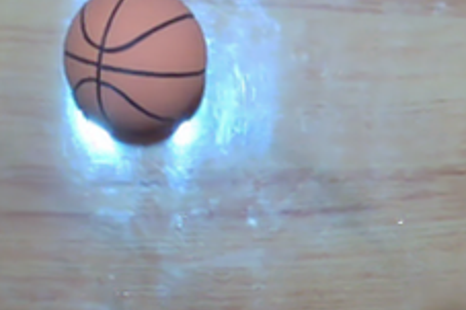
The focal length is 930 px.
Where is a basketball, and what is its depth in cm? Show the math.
Location: (134, 46)
Opposite edges: (64, 61), (206, 61)
Size in pixels = 206 - 64 = 142 px
Actual size ≈ 5.8 cm
Depth = focal length · actual size / size in pixels = 930 · 5.8 / 142 = 38.0 cm
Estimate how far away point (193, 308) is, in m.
0.42
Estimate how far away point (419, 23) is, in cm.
42.1
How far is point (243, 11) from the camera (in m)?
0.42
